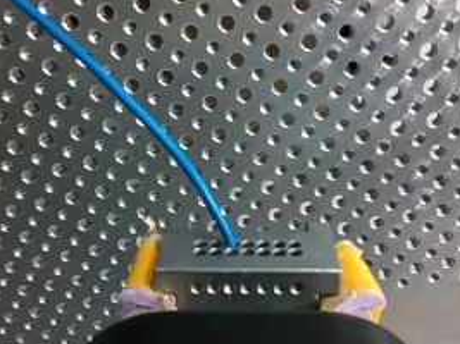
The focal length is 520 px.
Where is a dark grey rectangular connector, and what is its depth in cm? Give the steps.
Location: (271, 274)
Edge pixels: (155, 274), (337, 266)
Size in pixels = √((337 − 155)² + (274 − 266)²) = 182 px
Real size ≈ 4.2 cm
Distance = focal length × real size ÷ size in pixels = 520 × 4.2 ÷ 182 = 12.0 cm
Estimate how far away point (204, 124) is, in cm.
29.9
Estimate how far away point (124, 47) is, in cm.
28.5
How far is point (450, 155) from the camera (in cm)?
30.3
